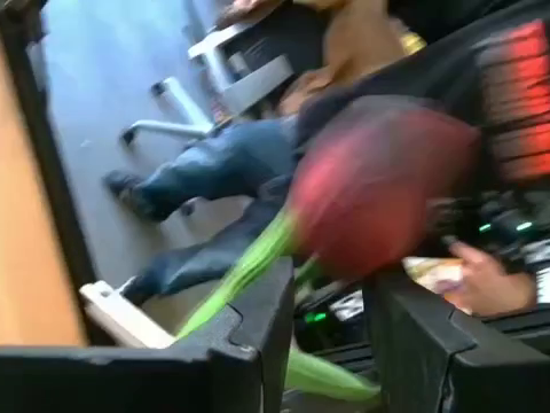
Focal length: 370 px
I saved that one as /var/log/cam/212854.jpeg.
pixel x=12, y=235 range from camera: 34.3 cm
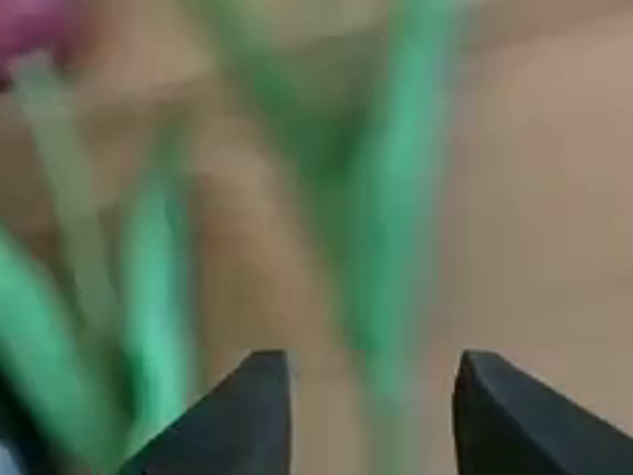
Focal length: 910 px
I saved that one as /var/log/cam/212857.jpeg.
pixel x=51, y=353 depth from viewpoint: 20.1 cm
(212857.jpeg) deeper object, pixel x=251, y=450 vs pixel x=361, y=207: pixel x=361, y=207
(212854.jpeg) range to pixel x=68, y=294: 36.5 cm
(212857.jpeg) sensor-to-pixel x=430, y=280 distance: 20.9 cm
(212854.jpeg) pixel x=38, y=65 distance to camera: 41.2 cm
